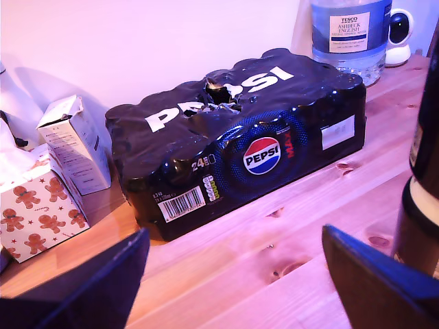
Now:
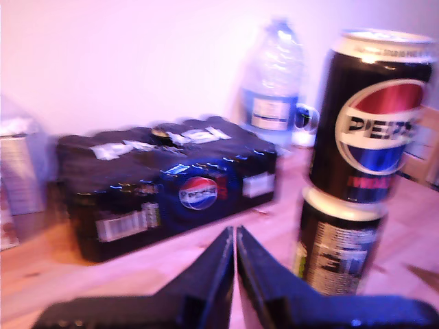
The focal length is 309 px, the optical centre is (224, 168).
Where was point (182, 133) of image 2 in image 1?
[236, 82]
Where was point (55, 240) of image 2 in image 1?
[123, 220]
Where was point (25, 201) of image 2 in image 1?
[90, 181]
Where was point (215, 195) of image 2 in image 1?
[279, 154]
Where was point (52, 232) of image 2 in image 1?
[119, 211]
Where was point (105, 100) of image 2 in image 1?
[145, 58]
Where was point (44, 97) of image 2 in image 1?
[83, 69]
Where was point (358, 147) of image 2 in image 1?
out of view
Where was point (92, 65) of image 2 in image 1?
[122, 20]
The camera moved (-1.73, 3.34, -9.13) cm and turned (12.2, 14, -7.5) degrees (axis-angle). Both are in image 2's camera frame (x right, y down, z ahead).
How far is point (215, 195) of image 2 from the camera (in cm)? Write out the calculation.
Same point in image 1: (279, 154)
Lens distortion: small
With the camera's turn undone = (279, 154) rotated by (-12.2, -14, 7.5) degrees = (200, 223)
Parallax in y = 223 - 195 = 28 px
Pixels from centre = 223 - 168 = 55 px
Depth = (focal length × move down - pixels from centre × move ahead) / parallax = (309 × 3.34 - 55 × (-9.13)) / 28 = (1032.06 - (-502.15)) / 28 = 1534.21 / 28 = 54.8 cm
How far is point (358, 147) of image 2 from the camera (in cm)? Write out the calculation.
Same point in image 1: out of view, so can't triangulate
Estimated depth ≈ 20.7 cm
